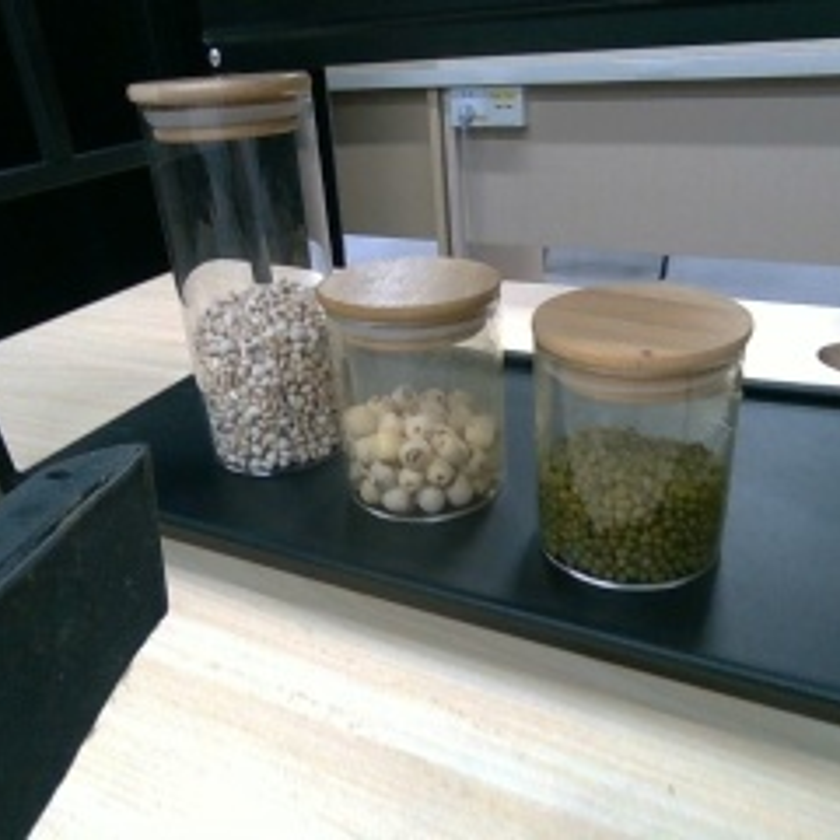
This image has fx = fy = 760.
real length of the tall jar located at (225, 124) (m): 0.16
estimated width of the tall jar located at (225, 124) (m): 0.06
